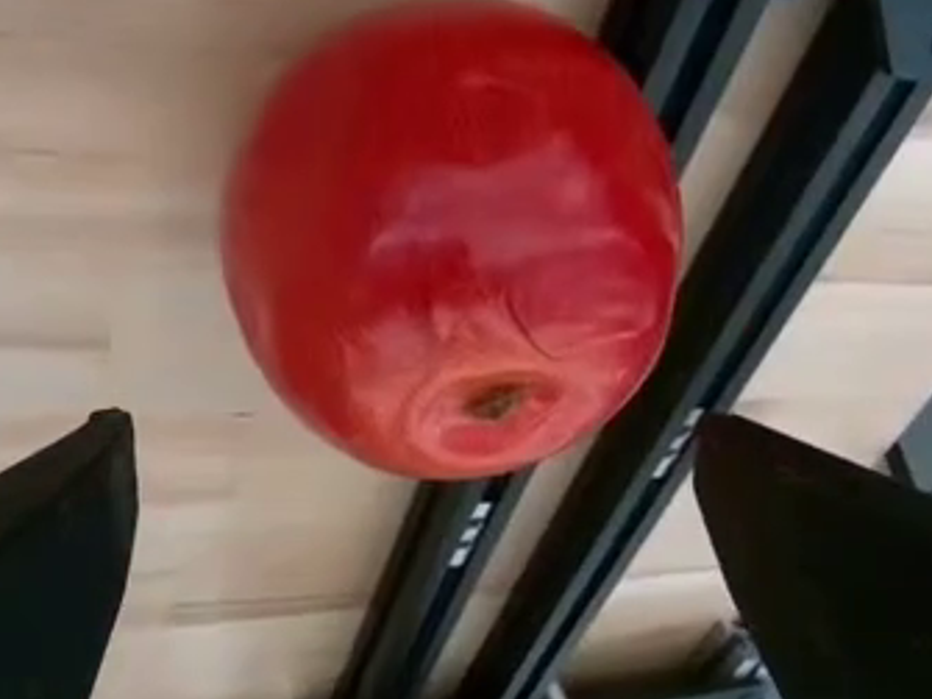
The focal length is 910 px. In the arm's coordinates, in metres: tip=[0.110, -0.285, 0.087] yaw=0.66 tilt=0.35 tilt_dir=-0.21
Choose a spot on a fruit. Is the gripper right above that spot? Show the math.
Fruit: pixel (454, 204)
Where the gripper would land: (378, 317)
Gap right in the picture: about 0.012 m
Gap up in the picture: about 0.015 m
Picture right, in the arm's axes = (cos(yaw), sin(yaw)) = (cos(0.66), sin(0.66)) = (0.790, 0.613)
Picture up, in the arm's axes = (-sin(yaw), cos(yaw)) = (-0.613, 0.790)
Move = gap right * picture right + gap up * picture up = 0.012 * (0.790, 0.613) + 0.015 * (-0.613, 0.790) = (0.000, 0.019) m
New position = tip + move = (0.110, -0.285) + (0.000, 0.019) = (0.110, -0.266) m
Length of the move = sqrt(0.000^2 + 0.019^2) = 0.019 m
Lined up (within 0.02 m)? 0.019 < 0.02, so yes
